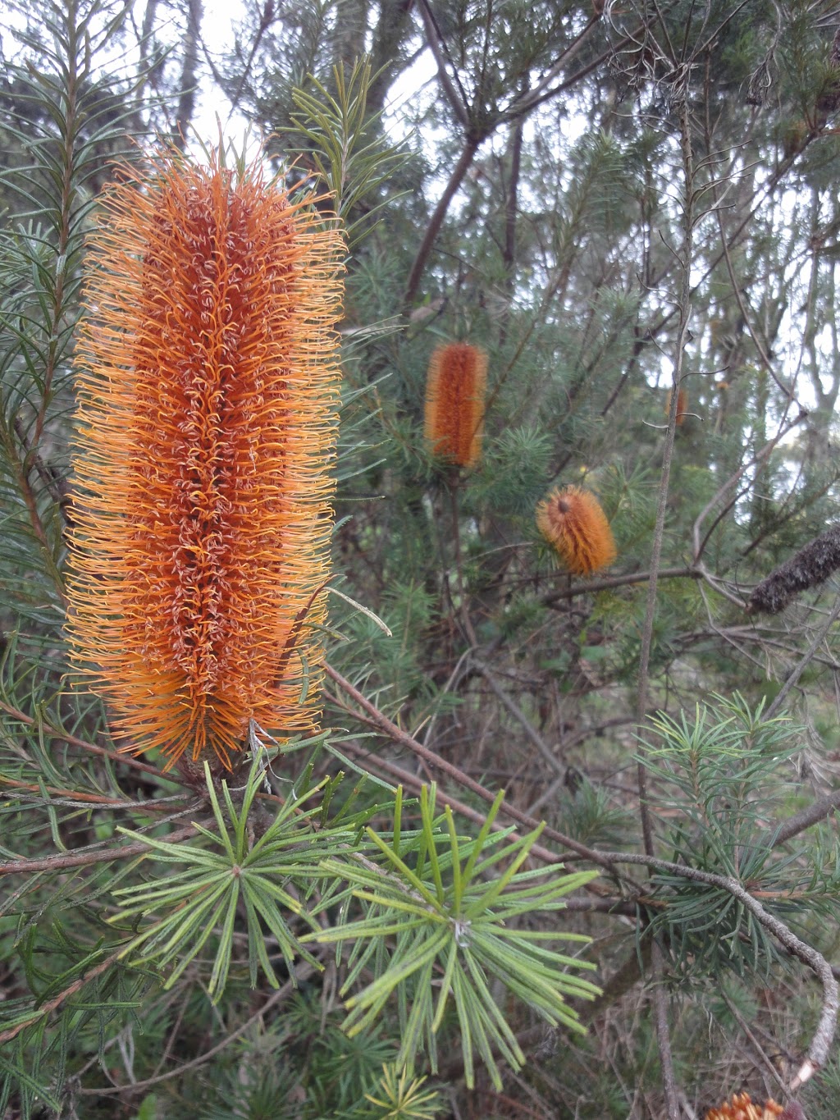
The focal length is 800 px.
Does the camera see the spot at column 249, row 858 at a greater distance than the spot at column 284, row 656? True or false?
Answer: False.
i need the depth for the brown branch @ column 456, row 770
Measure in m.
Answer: 0.256 m.
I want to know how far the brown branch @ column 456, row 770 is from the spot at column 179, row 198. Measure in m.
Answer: 0.189 m.
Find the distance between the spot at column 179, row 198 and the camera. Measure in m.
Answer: 0.224 m.
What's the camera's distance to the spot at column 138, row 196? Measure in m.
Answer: 0.226 m.
